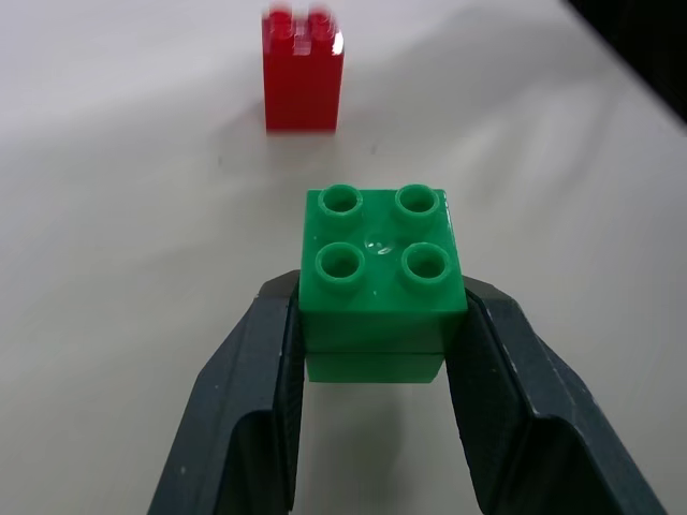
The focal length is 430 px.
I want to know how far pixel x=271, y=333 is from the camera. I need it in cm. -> 7.0
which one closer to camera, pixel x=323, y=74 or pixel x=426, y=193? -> pixel x=426, y=193
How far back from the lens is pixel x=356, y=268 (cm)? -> 8.3
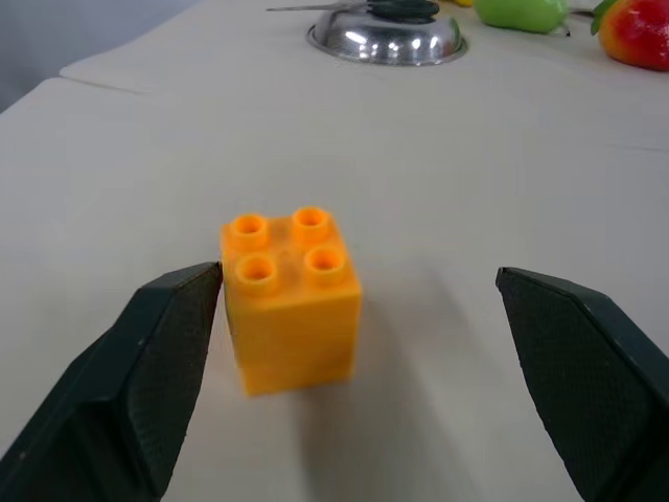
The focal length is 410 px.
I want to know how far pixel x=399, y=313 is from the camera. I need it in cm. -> 14.2
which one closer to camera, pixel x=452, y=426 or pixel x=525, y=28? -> pixel x=452, y=426
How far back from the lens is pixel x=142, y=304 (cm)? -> 7.1
